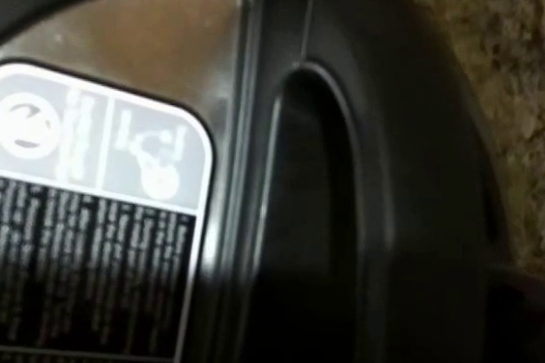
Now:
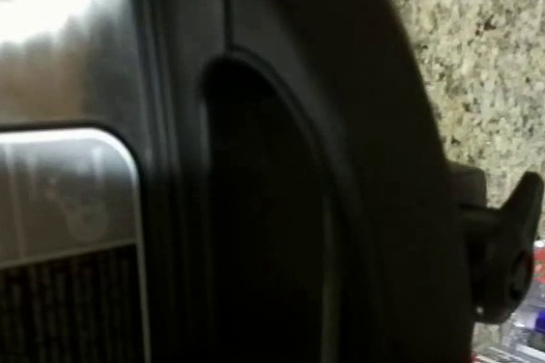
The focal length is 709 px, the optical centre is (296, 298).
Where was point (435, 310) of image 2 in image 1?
moved
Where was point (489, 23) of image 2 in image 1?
out of view
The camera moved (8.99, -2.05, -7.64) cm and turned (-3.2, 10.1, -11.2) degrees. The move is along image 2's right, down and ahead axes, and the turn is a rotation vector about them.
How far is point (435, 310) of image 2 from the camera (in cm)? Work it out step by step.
Match in image 1: it moved, so can't triangulate
Depth by eye ≈ 12.6 cm
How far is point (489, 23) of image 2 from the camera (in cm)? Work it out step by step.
Match in image 1: out of view, so can't triangulate
Depth by eye ≈ 46.3 cm
